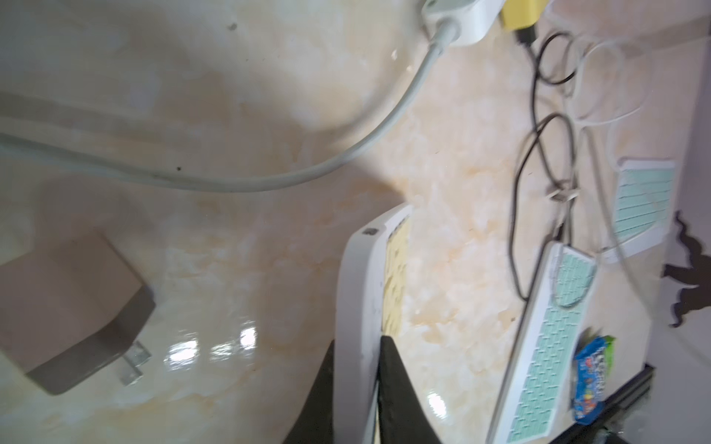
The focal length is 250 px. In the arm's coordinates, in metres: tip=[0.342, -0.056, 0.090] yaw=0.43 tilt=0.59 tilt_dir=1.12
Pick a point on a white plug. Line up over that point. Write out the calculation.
White plug: at (472, 14)
Spot straight below the gripper: (305, 283)
Offset right in the picture ≈ 0.096 m
Offset up in the picture ≈ 0.156 m
Picture right, in the arm's axes = (cos(yaw), sin(yaw)) = (cos(0.43), sin(0.43)) = (0.909, 0.417)
Picture up, in the arm's axes = (-sin(yaw), cos(yaw)) = (-0.417, 0.909)
Move = offset right * picture right + offset up * picture up = 0.096 * (0.909, 0.417) + 0.156 * (-0.417, 0.909) = (0.022, 0.182) m
New position = tip + move = (0.342, -0.056) + (0.022, 0.182) = (0.364, 0.126) m
Length of the move = sqrt(0.022^2 + 0.182^2) = 0.183 m
Lined up before moving (within 0.02 m)? 0.183 >= 0.02, so no
